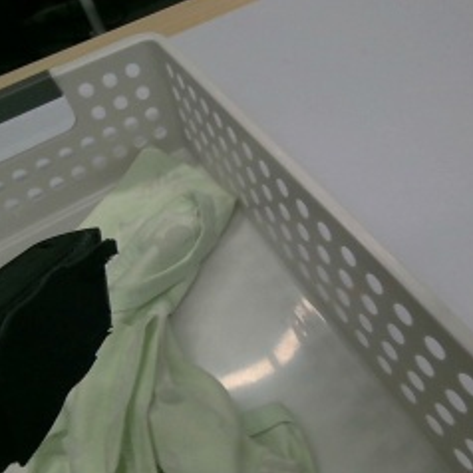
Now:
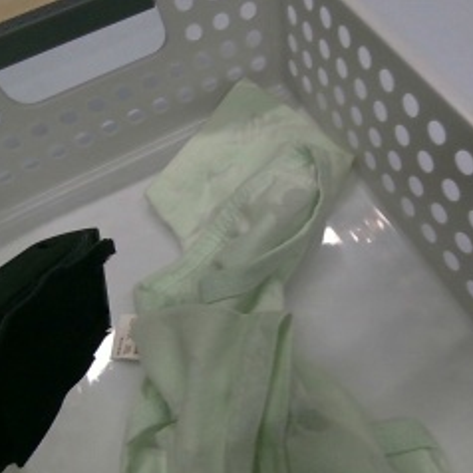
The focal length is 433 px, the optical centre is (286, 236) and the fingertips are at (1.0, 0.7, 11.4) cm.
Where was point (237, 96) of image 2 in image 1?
[143, 160]
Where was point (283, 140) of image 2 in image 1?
[182, 191]
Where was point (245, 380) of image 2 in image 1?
[121, 373]
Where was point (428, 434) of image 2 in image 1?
[288, 412]
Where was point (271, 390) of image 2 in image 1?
[139, 377]
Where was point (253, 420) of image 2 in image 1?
[123, 401]
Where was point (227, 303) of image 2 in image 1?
[115, 317]
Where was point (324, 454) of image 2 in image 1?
[180, 421]
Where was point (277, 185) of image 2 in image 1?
[163, 225]
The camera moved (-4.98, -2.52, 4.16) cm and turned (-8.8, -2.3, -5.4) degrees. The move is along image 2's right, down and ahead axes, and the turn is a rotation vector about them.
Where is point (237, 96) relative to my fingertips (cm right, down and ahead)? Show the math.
Same point in image 1: (143, 160)
Lens distortion: small
Corrected for the turn = (143, 160) rotated by (8.8, 2.3, 5.4) degrees = (168, 77)
Disparity in x = 168 - 237 = -69 px
Pixels from centre = 168 - 286 = -118 px
Depth = (focal length * move right - pixels from centre * move ahead) / disparity = (433 * (-4.98) - (-118) * 4.16) / (-69) = (-2156.34 - (-490.88)) / (-69) = -1665.46 / (-69) = 24.1 cm
Right of the camera = (x - centre x) * depth / focal length = (237 - 286) * 24.1 / 433 = -2.7 cm
Down from the camera = (y - centre y) * depth / focal length = (96 - 236) * 24.1 / 433 = -7.8 cm
Offset = (right, down, depth) - fingertips = (-2.7, -7.8, 24.1) - (1.0, 0.7, 11.4) = (-3.7, -8.5, 12.7) cm
Between the fingers? no
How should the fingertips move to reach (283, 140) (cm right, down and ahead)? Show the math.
Same point in image 1: (182, 191)
Lens distortion: small
Corrected for the turn = (182, 191) rotated by (8.8, 2.3, 5.4) degrees = (205, 114)
Disparity in x = 205 - 283 = -78 px
Pixels from centre = 205 - 286 = -81 px
Depth = (focal length * move right - pixels from centre * move ahead) / disparity = (433 * (-4.98) - (-81) * 4.16) / (-78) = (-2156.34 - (-336.96)) / (-78) = -1819.38 / (-78) = 23.3 cm
Right of the camera = (x - centre x) * depth / focal length = (283 - 286) * 23.3 / 433 = -0.2 cm
Down from the camera = (y - centre y) * depth / focal length = (140 - 236) * 23.3 / 433 = -5.2 cm
Offset = (right, down, depth) - fingertips = (-0.2, -5.2, 23.3) - (1.0, 0.7, 11.4) = (-1.2, -5.9, 11.9) cm
Between the fingers? no
